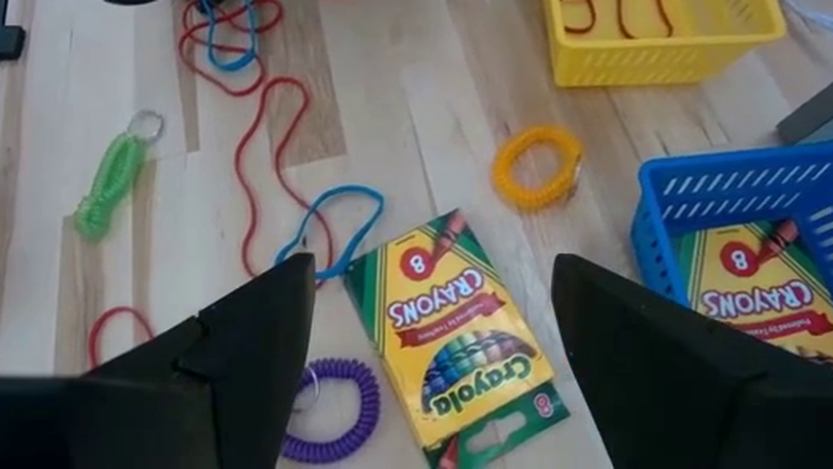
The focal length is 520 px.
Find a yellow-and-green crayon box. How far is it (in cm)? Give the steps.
Pixel: (467, 366)
Endpoints: (389, 377), (518, 313)
Size in pixels = √((518 - 389)² + (377 - 313)²) = 144 px
Actual size ≈ 7.1 cm
Depth = focal length · actual size / size in pixels = 520 · 7.1 / 144 = 25.6 cm
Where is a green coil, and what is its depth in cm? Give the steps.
Pixel: (122, 160)
Endpoints: (84, 238), (135, 135)
Size in pixels = √((135 - 84)² + (238 - 135)²) = 115 px
Actual size ≈ 7.0 cm
Depth = focal length · actual size / size in pixels = 520 · 7.0 / 115 = 31.7 cm
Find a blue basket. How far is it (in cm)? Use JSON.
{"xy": [819, 184], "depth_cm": 24.6}
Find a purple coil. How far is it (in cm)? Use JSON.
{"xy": [333, 368], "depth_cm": 25.8}
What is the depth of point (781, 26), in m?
0.26
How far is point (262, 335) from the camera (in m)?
0.07
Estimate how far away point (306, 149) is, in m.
0.32
